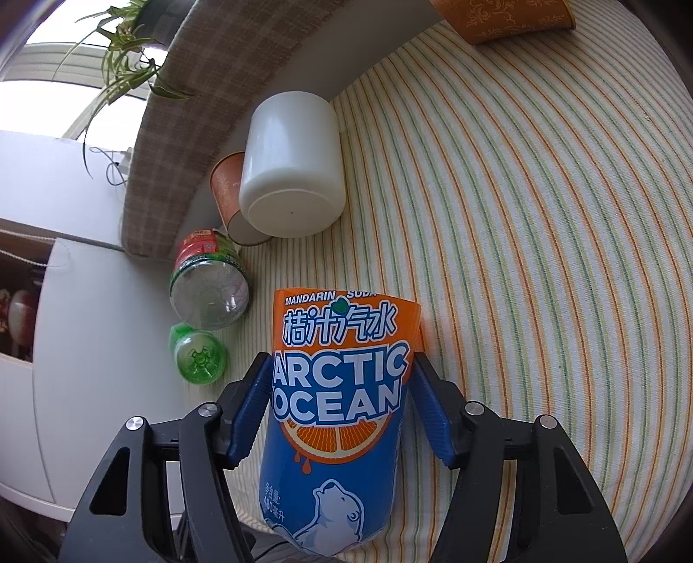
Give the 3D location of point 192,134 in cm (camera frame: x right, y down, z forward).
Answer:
(-19.4, -20.0, 26.5)

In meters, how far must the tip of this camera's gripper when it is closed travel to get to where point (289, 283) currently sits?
0.100

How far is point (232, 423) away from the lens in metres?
0.070

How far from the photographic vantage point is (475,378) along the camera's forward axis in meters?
0.097

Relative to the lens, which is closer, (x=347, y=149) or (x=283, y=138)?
(x=283, y=138)

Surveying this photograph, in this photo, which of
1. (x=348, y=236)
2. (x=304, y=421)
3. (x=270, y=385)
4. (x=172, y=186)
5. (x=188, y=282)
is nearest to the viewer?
(x=304, y=421)

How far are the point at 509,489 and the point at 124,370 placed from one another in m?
0.618

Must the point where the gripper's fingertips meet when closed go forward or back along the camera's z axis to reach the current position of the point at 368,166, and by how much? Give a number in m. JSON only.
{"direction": "forward", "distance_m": 0.038}

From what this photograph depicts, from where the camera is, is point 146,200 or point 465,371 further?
point 146,200

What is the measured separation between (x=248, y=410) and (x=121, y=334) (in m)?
0.551

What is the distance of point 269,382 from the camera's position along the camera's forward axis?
103 millimetres

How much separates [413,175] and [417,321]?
0.087 metres

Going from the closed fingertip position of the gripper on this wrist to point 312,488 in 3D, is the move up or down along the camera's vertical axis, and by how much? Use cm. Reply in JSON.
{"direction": "down", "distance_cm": 3.5}

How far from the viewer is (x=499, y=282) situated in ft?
0.319

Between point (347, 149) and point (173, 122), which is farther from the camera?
point (173, 122)

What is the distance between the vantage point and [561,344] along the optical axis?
0.073m

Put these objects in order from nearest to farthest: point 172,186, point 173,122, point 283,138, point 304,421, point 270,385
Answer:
point 304,421, point 270,385, point 283,138, point 173,122, point 172,186

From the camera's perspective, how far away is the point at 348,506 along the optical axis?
7.4 cm

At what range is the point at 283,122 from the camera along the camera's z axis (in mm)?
145

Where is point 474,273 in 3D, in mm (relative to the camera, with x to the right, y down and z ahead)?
(58, -7, 106)

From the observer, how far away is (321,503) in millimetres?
73

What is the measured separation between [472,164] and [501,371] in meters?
0.099

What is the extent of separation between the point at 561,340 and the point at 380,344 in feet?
0.232

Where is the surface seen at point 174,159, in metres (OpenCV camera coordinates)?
(-0.238, -0.184, 0.293)

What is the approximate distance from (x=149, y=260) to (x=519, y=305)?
2.220 ft

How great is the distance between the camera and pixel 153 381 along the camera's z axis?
1.427 ft

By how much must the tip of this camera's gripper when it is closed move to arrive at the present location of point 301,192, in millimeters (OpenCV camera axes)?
(-24, -90, 11)
